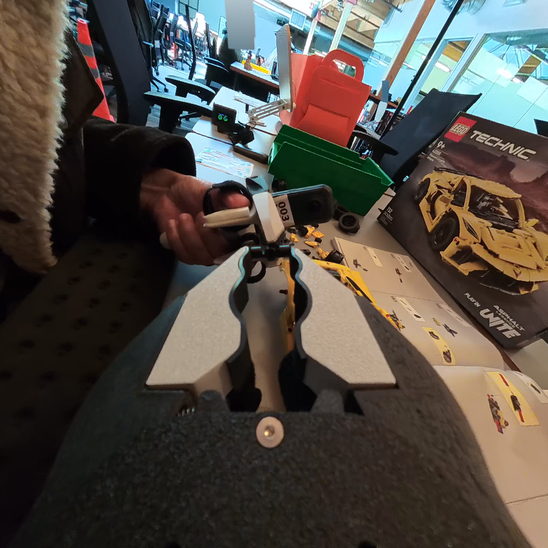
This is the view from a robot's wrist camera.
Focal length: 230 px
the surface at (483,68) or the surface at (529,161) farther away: the surface at (483,68)
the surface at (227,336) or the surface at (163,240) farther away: the surface at (163,240)
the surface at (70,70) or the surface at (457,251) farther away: the surface at (457,251)
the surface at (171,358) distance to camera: 70 millimeters
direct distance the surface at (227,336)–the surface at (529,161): 550 millimeters
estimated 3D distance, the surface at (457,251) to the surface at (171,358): 543 millimeters
